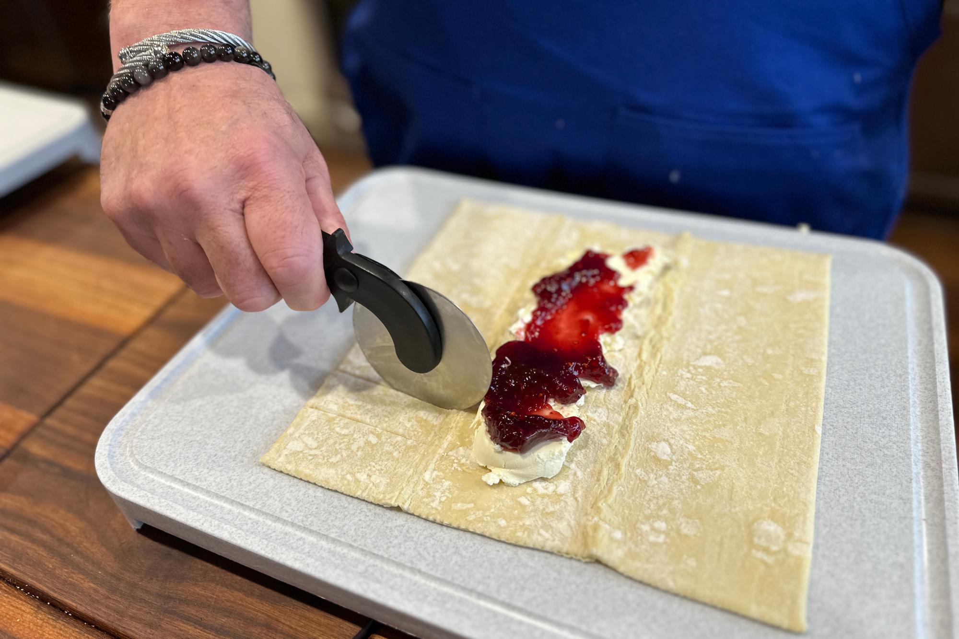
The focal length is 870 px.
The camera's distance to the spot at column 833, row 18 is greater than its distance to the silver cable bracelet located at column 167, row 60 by 8 centimeters.
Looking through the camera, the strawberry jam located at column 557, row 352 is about 43 centimeters away.
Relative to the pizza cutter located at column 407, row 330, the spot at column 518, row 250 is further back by 12 centimeters.
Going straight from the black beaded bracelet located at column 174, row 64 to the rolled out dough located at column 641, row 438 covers 27 centimeters.
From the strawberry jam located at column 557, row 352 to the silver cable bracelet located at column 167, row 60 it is 23 centimeters.
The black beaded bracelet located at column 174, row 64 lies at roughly 39 centimeters from the camera.
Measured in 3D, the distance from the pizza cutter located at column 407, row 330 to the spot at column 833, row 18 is 29 centimeters.
